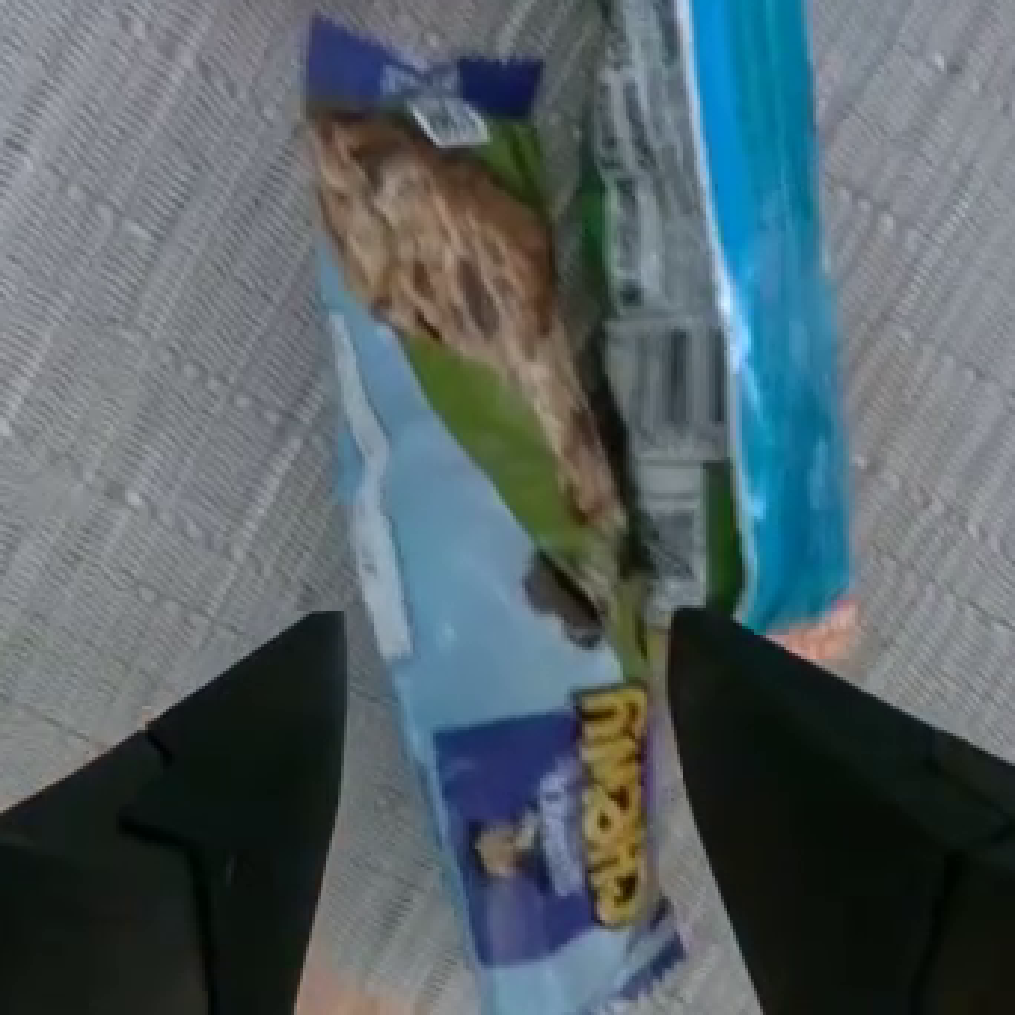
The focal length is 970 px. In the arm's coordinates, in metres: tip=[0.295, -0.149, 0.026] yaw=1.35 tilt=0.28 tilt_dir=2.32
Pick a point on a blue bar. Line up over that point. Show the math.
Blue bar: pixel (467, 544)
Going straight down, the gripper lands at: (484, 619)
Error right in the image ≈ -0.002 m
Error up in the image ≈ 0.010 m
Image right, in the arm's axes = (cos(yaw), sin(yaw)) = (cos(1.35), sin(1.35)) = (0.219, 0.976)
Image up, in the arm's axes = (-sin(yaw), cos(yaw)) = (-0.976, 0.219)
Move = error right · image right + error up · image up = -0.002 · (0.219, 0.976) + 0.010 · (-0.976, 0.219) = (-0.010, 0.000) m
Target = tip + move = (0.295, -0.149) + (-0.010, 0.000) = (0.285, -0.149) m
Distance to move = √((-0.010)² + 0.000²) = 0.010 m
Lined up before moving (within 0.02 m)? 0.010 < 0.02, so yes
